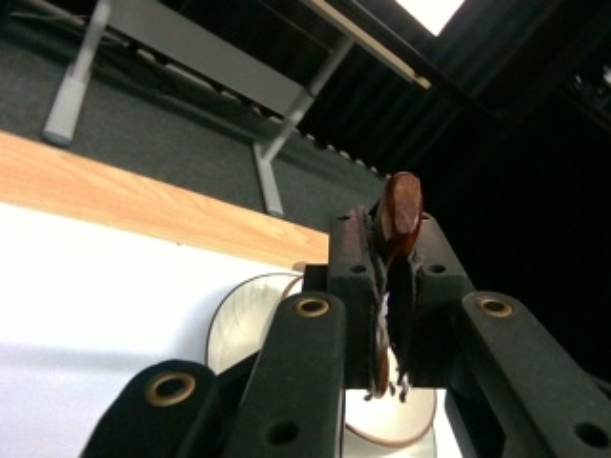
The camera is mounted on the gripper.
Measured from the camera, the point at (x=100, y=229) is 29.5 cm away.
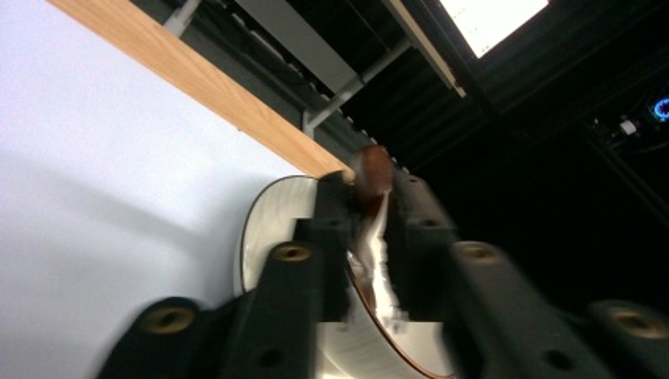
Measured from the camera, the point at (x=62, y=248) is 13.4 cm away.
